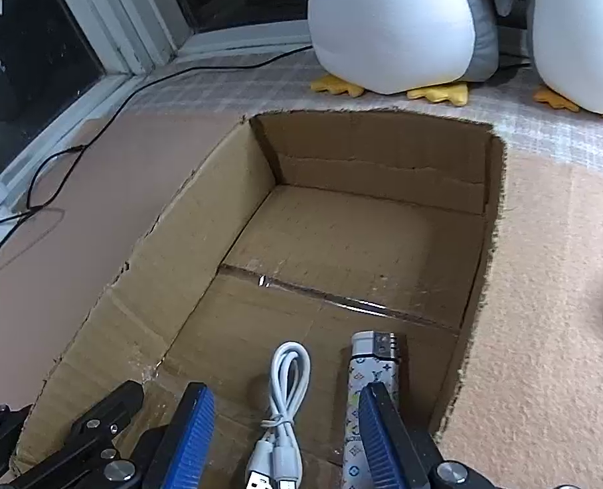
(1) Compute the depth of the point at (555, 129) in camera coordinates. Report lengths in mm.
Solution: Its depth is about 284 millimeters.
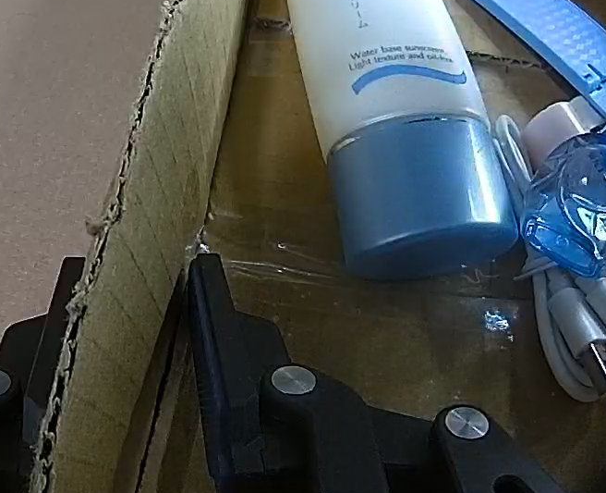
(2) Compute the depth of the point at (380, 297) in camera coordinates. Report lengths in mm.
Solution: Its depth is about 139 millimeters.
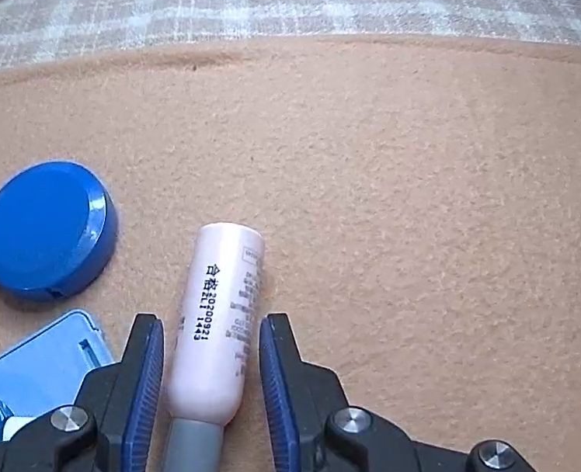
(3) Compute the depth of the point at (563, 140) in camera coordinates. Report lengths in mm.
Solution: Its depth is about 173 millimeters.
